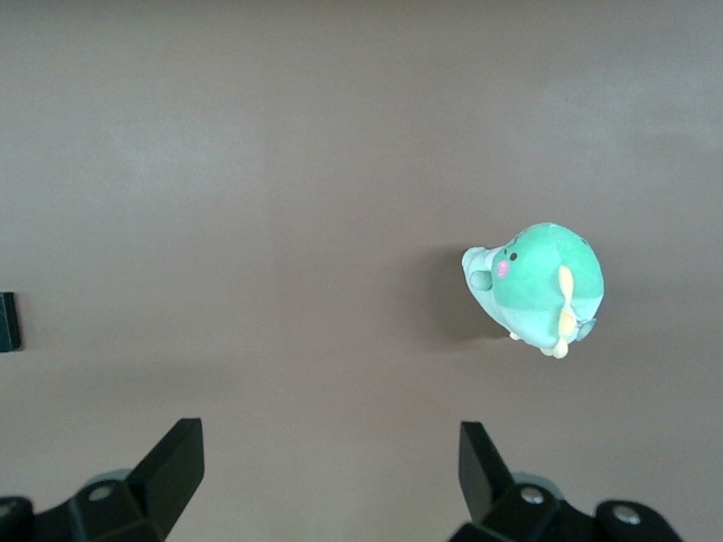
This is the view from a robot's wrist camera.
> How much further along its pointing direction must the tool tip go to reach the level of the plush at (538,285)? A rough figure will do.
Approximately 24 centimetres
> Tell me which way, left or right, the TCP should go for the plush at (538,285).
Right
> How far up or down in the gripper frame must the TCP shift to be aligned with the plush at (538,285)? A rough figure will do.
Up 2 centimetres
